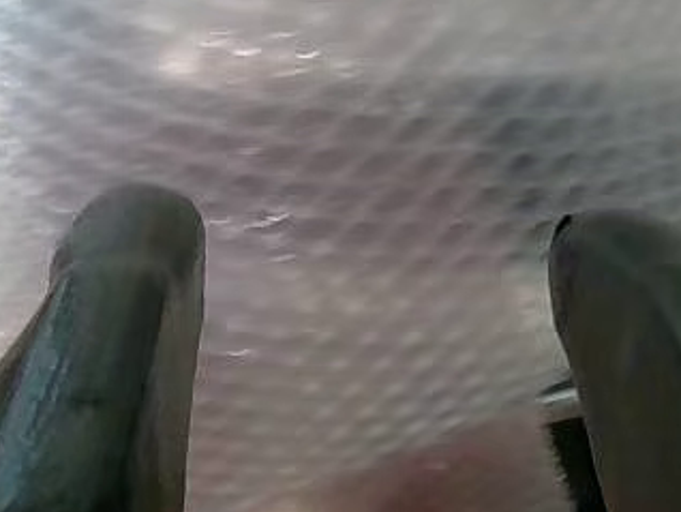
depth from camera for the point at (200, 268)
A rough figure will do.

Approx. 4 in

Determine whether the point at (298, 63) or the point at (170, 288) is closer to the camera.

The point at (170, 288)

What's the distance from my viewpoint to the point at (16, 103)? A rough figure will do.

Approx. 6 in

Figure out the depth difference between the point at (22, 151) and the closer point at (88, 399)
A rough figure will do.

Approx. 4 in

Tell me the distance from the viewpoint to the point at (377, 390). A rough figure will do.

Approx. 7 in

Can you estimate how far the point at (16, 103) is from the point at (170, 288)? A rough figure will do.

Approx. 4 in

